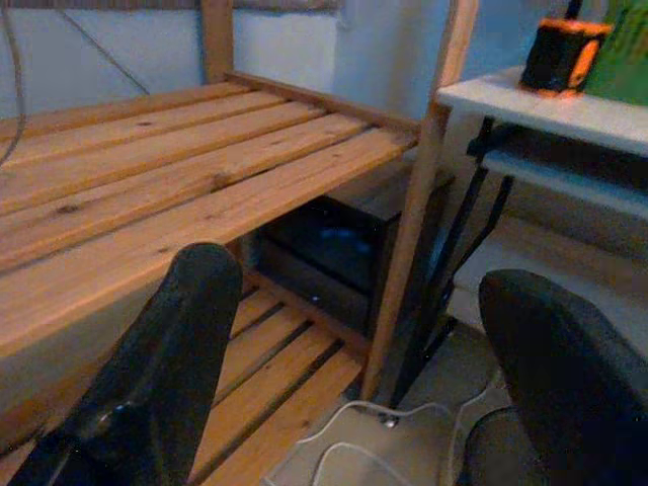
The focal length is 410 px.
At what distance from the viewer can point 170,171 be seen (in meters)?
0.415

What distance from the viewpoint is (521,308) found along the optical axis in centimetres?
8.4

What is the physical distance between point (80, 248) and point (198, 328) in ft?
0.948

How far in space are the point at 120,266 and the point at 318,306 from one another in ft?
2.024

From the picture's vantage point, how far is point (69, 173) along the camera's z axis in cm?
37.8

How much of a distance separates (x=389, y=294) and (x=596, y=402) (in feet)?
1.760

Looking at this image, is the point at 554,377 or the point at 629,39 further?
the point at 629,39

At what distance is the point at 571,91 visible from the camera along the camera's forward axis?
529 millimetres

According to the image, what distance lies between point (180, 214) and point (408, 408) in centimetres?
68.5

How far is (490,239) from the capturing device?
0.804 m

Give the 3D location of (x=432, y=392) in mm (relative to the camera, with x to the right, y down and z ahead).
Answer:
(226, 321, 881)

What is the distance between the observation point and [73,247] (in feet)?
1.036

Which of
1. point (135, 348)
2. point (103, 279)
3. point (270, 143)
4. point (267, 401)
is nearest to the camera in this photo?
point (135, 348)

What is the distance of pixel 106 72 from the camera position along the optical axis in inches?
25.17

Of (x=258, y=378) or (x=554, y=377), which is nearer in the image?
(x=554, y=377)

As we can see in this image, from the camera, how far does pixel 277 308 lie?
0.896 meters

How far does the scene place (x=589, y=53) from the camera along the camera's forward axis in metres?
0.510

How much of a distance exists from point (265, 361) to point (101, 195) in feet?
1.703

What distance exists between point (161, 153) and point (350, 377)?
560 millimetres

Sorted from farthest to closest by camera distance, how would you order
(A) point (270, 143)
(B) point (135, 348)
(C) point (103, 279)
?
(A) point (270, 143) → (C) point (103, 279) → (B) point (135, 348)

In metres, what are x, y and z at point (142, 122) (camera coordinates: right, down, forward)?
(-0.233, -0.152, 0.519)

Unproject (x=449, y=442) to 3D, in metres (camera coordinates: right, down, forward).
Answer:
(0.240, 0.395, 0.809)

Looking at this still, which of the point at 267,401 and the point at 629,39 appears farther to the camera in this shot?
the point at 267,401
